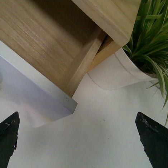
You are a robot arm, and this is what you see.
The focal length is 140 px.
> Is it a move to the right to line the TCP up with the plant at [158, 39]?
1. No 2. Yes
2. Yes
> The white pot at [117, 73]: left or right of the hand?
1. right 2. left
1. right
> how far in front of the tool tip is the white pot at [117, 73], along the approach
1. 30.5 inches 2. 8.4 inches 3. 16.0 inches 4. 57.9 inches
2. 8.4 inches
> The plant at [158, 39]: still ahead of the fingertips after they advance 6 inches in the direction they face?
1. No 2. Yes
2. Yes
